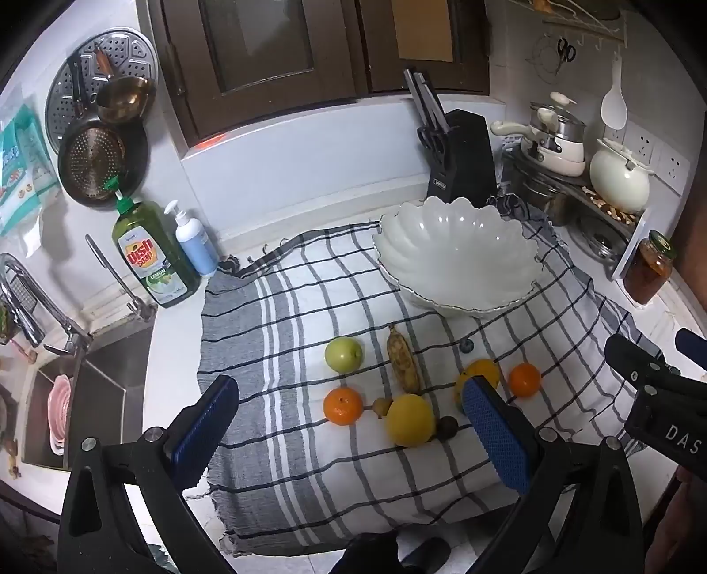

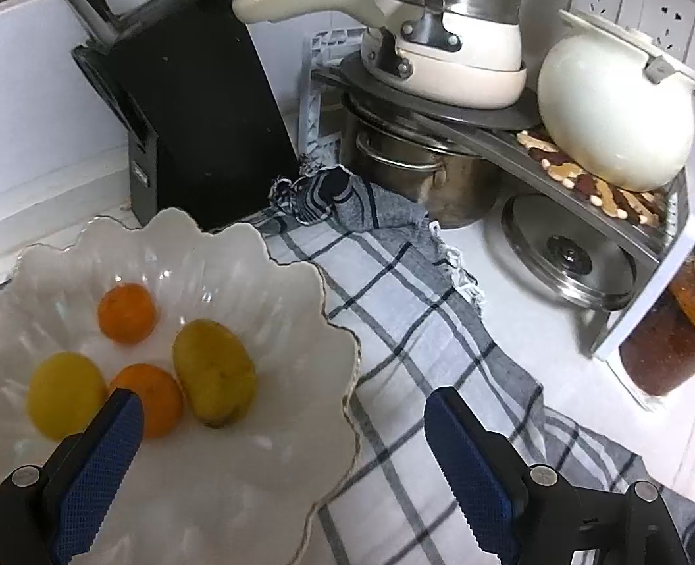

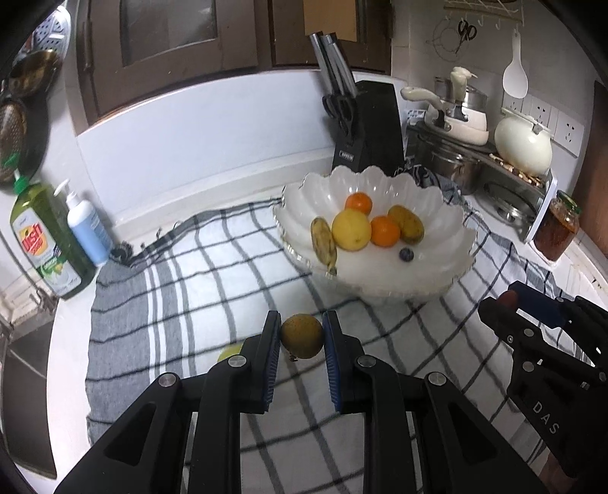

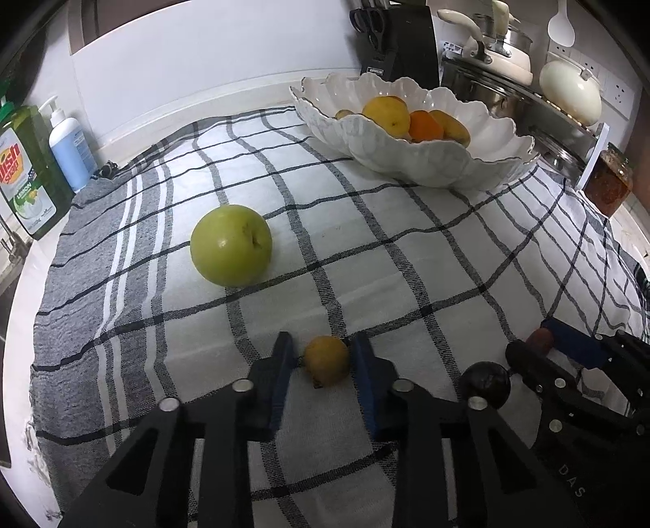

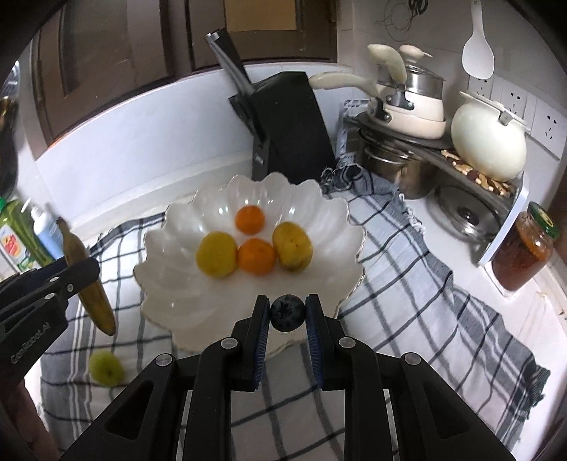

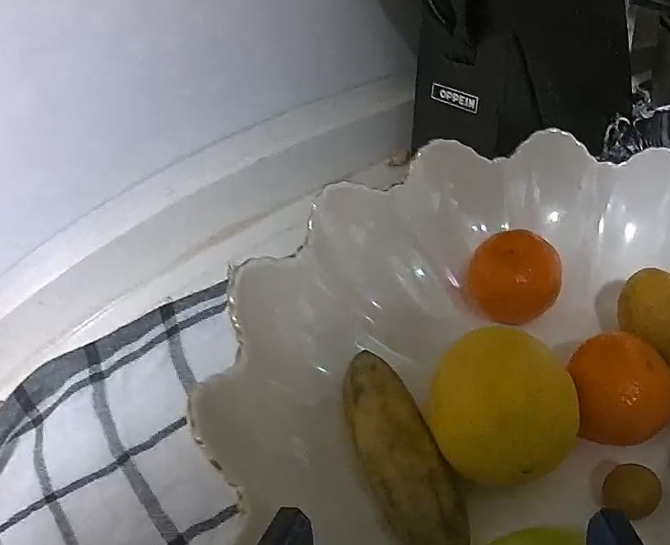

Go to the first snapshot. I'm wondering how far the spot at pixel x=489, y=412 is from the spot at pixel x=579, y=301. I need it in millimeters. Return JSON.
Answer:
{"estimate_mm": 463}
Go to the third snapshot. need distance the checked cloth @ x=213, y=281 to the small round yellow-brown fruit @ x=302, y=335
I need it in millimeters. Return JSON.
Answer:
{"estimate_mm": 238}
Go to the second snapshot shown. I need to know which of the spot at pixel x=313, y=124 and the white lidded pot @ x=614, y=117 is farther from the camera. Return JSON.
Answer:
{"estimate": "spot at pixel x=313, y=124"}
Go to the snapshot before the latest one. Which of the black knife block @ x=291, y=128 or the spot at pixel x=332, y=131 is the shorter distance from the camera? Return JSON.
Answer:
{"estimate": "black knife block @ x=291, y=128"}
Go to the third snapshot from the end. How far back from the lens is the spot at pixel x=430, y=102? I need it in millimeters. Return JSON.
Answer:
{"estimate_mm": 288}
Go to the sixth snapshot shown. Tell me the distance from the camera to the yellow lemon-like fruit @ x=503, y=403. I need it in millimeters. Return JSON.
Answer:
{"estimate_mm": 155}
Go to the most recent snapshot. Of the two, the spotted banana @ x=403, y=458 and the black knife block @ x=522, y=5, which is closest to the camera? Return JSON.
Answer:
{"estimate": "spotted banana"}
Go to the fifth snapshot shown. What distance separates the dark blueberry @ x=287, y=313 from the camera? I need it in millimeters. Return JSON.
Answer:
{"estimate_mm": 116}
